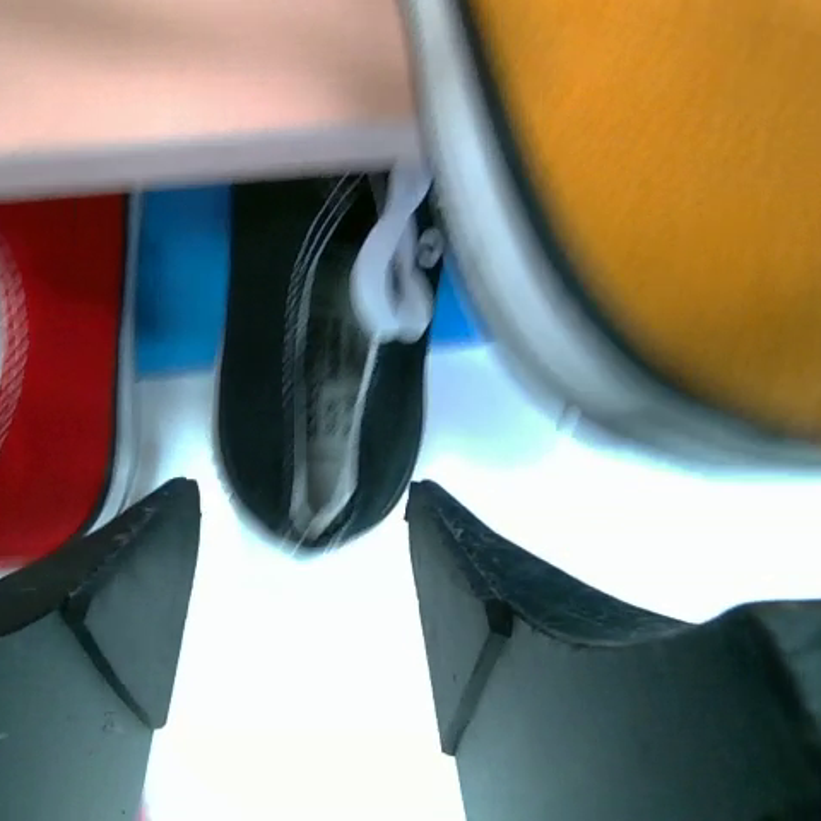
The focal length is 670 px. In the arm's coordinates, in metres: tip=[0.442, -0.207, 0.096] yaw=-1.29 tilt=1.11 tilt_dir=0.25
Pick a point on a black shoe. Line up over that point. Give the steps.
Black shoe: at (288, 341)
Spot straight below the gripper: (301, 494)
Offset right in the picture ≈ -0.003 m
Offset up in the picture ≈ 0.037 m
Picture right, in the arm's axes = (cos(yaw), sin(yaw)) = (cos(-1.29), sin(-1.29)) = (0.277, -0.961)
Picture up, in the arm's axes = (-sin(yaw), cos(yaw)) = (0.961, 0.277)
Move = offset right · picture right + offset up · picture up = -0.003 · (0.277, -0.961) + 0.037 · (0.961, 0.277) = (0.035, 0.013) m
Target = tip + move = (0.442, -0.207) + (0.035, 0.013) = (0.477, -0.194) m
Distance to move = √(0.035² + 0.013²) = 0.037 m
Lined up before the move (within 0.02 m)? 0.037 ≥ 0.02, so no
